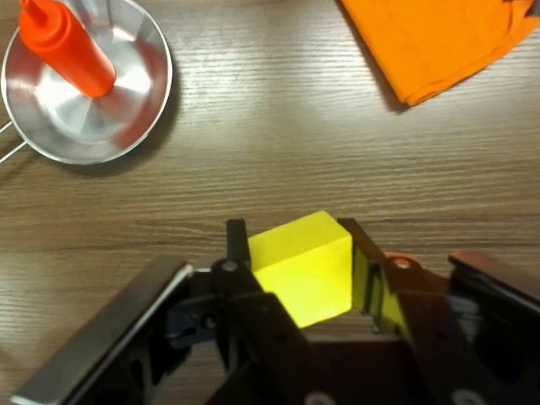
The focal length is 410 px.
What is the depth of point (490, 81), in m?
0.31
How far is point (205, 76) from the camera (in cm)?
33.7
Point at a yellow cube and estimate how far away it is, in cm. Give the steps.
Pixel: (304, 269)
Endpoints: (290, 222), (326, 319)
Apparent size = √((326 − 290)² + (319 − 222)²) = 103 px
Actual size ≈ 3.9 cm
Depth = focal length × actual size / apparent size = 410 × 3.9 / 103 = 15.5 cm
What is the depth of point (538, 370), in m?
0.10
